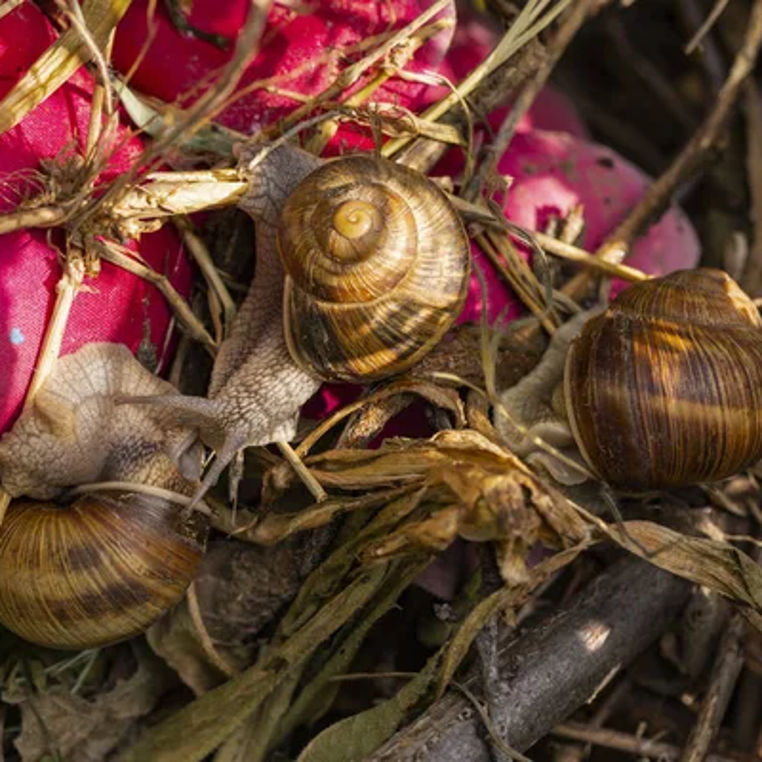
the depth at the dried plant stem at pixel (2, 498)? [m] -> 0.296 m
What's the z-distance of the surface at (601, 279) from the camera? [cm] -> 33.6 cm
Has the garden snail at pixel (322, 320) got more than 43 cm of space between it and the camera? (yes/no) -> no
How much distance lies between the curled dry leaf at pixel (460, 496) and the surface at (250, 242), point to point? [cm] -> 7.3 cm
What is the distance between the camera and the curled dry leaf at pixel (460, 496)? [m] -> 0.276 m
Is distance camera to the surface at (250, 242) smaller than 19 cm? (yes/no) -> no
